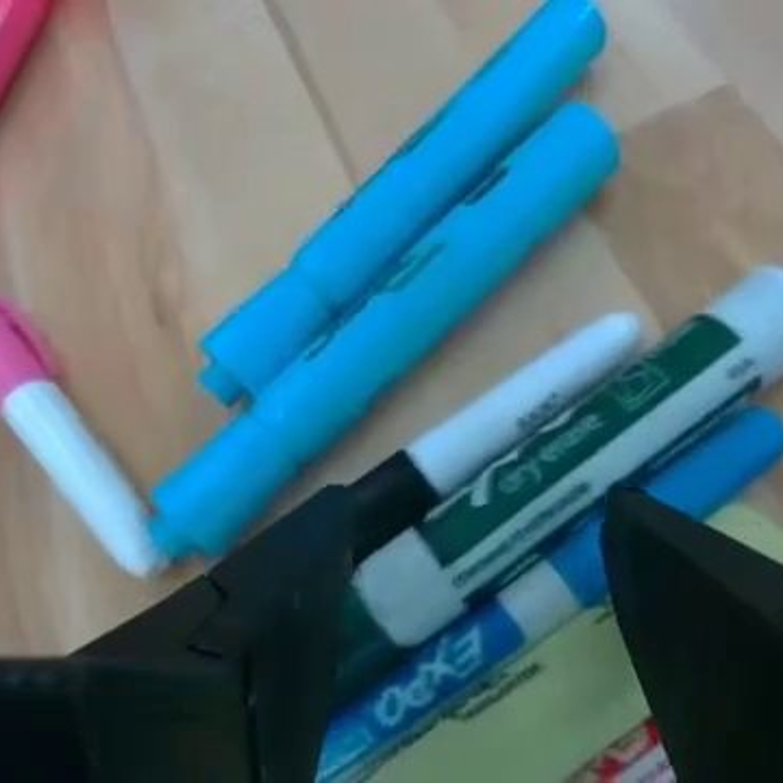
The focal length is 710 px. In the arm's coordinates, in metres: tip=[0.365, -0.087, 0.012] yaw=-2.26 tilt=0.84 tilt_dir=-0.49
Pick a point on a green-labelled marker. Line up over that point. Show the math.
Green-labelled marker: pixel (457, 533)
Spot straight below the gripper: (490, 534)
Offset right in the picture ≈ -0.005 m
Offset up in the picture ≈ 0.000 m
Picture right, in the arm's axes = (cos(yaw), sin(yaw)) = (cos(-2.26), sin(-2.26)) = (-0.636, -0.772)
Picture up, in the arm's axes = (-sin(yaw), cos(yaw)) = (0.772, -0.636)
Move = offset right × picture right + offset up × picture up = -0.005 × (-0.636, -0.772) + 0.000 × (0.772, -0.636) = (0.003, 0.004) m
New position = tip + move = (0.365, -0.087) + (0.003, 0.004) = (0.368, -0.083) m
Length of the move = √(0.003² + 0.004²) = 0.005 m
Already lined up (within 0.02 m)? 0.005 < 0.02, so yes
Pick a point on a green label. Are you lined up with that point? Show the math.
Green label: pixel (620, 436)
Spot straight below the gripper: (490, 534)
Offset right in the picture ≈ 0.023 m
Offset up in the picture ≈ 0.015 m
Picture right, in the arm's axes = (cos(yaw), sin(yaw)) = (cos(-2.26), sin(-2.26)) = (-0.636, -0.772)
Picture up, in the arm's axes = (-sin(yaw), cos(yaw)) = (0.772, -0.636)
Move = offset right × picture right + offset up × picture up = 0.023 × (-0.636, -0.772) + 0.015 × (0.772, -0.636) = (-0.003, -0.027) m
New position = tip + move = (0.365, -0.087) + (-0.003, -0.027) = (0.362, -0.114) m
Length of the move = √((-0.003)² + (-0.027)²) = 0.027 m
Lined up (within 0.02 m)? 0.027 ≥ 0.02, so no
